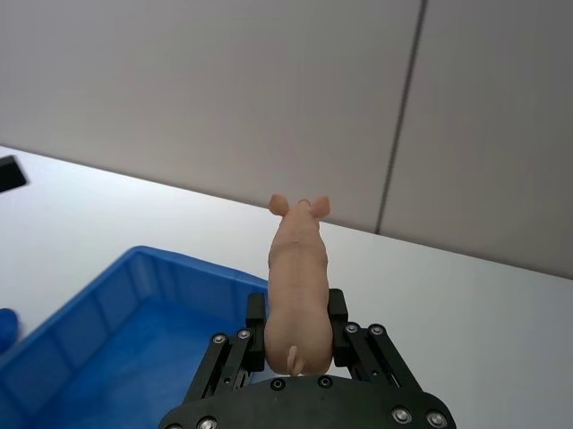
1. How far off is the pig at (297, 269) from whoever took this picture? Use millimeters. Tell me briefly.
Depth: 161 millimeters.
2. How far off is the point at (49, 190) from whoever took this picture? Use millimeters. Tell me briefly.
Depth: 616 millimeters.
3. How far off is the point at (175, 201) from whoever took this picture? Use millimeters. Tell me briefly.
Depth: 596 millimeters.
